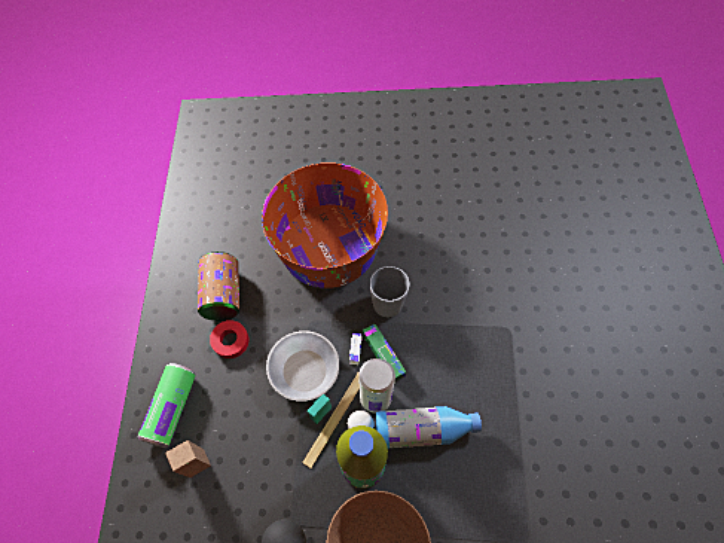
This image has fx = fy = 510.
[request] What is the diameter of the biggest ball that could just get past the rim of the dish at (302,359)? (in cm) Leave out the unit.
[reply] 12
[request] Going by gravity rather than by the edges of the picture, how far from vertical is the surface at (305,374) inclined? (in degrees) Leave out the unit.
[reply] 90
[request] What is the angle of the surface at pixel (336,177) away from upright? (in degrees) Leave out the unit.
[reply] 9
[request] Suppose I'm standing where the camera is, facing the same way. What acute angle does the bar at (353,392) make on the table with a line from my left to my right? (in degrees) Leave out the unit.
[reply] 60
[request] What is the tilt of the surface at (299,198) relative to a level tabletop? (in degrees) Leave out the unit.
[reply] 81
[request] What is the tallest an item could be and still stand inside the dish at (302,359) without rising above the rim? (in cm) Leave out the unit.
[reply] 3
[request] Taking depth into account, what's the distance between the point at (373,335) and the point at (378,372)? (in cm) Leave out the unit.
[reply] 15
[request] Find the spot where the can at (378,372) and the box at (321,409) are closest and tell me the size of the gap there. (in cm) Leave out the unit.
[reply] 5
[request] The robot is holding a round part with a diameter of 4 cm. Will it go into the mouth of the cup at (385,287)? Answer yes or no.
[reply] Yes.
